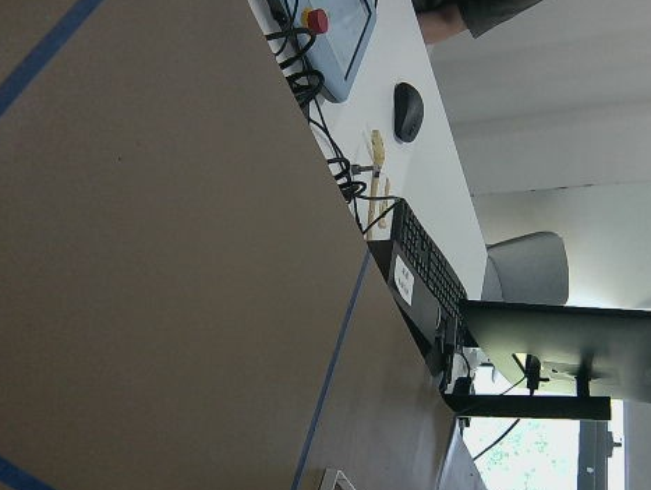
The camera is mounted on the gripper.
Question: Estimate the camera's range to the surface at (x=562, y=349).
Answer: 101.5 cm.

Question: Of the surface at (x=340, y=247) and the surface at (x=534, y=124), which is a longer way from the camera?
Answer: The surface at (x=534, y=124).

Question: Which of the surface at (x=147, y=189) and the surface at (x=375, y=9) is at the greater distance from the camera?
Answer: The surface at (x=375, y=9).

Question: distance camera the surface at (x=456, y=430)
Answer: 102.5 cm.

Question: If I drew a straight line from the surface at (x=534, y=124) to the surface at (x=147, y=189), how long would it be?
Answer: 221.6 cm.

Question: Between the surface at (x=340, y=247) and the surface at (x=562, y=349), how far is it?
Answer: 51.6 cm.

